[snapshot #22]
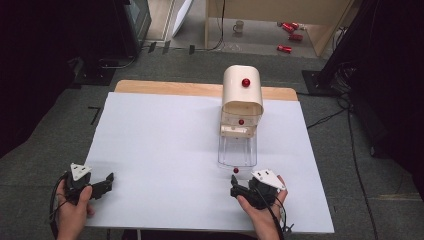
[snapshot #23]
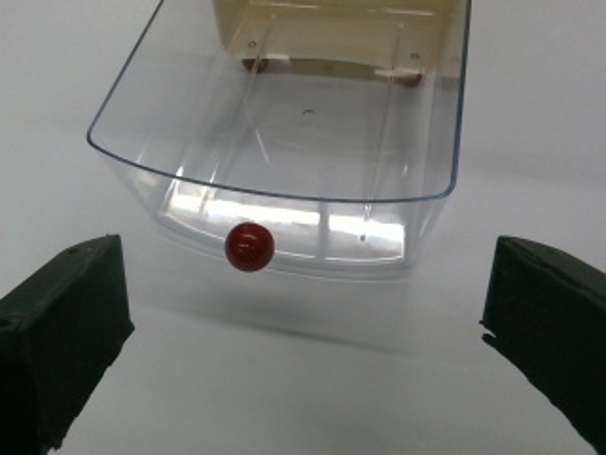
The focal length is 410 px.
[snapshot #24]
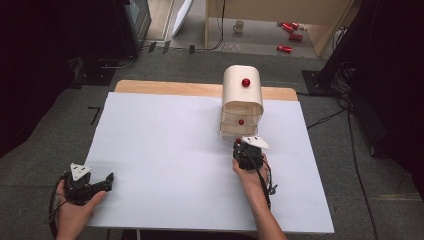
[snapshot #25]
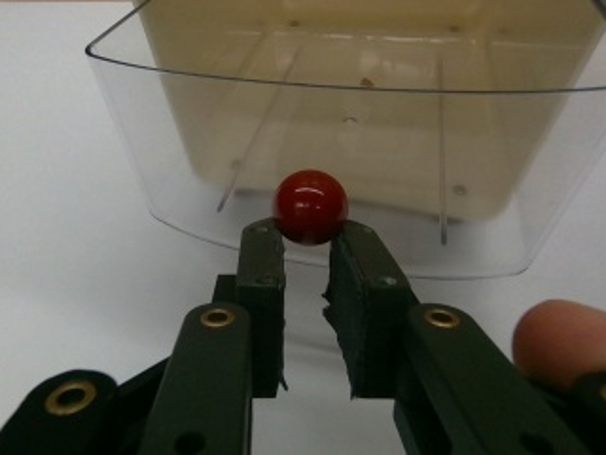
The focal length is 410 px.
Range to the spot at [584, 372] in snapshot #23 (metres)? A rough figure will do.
0.07 meters from the camera.

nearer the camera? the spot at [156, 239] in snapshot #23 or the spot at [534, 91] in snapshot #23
That would be the spot at [156, 239] in snapshot #23.

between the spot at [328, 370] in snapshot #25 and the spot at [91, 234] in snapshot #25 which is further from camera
The spot at [91, 234] in snapshot #25 is the more distant one.

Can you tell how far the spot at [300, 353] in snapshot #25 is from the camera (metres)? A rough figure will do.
Depth: 0.15 meters.

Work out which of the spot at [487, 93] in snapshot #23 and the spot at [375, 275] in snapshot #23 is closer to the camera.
The spot at [375, 275] in snapshot #23.

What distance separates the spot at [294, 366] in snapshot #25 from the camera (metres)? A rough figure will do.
Its depth is about 0.15 meters.

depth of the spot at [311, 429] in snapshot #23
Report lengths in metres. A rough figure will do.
I'd say 0.14 meters.

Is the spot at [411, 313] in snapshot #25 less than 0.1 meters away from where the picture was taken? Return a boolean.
true

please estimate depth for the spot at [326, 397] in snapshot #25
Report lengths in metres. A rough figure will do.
The spot at [326, 397] in snapshot #25 sits about 0.14 meters away.

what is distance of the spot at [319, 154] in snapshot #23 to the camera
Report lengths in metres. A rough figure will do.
Approximately 0.22 meters.

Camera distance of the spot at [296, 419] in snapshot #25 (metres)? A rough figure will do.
I'd say 0.14 meters.

